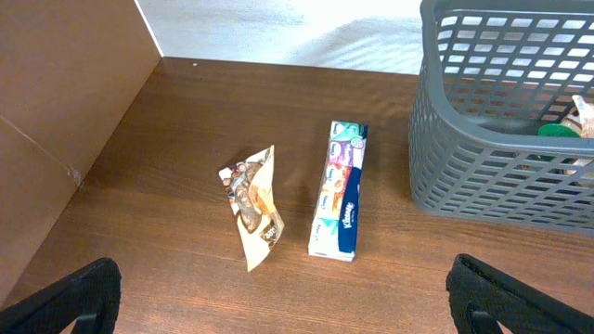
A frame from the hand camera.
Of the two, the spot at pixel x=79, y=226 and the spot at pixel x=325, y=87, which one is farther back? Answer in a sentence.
The spot at pixel x=325, y=87 lies farther out.
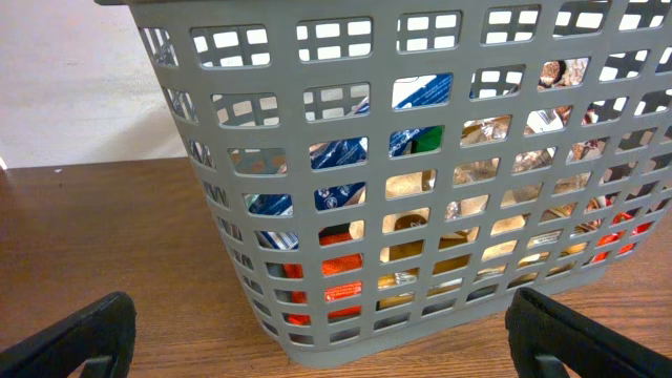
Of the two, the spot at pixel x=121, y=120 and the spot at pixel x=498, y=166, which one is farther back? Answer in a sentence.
The spot at pixel x=121, y=120 lies farther out.
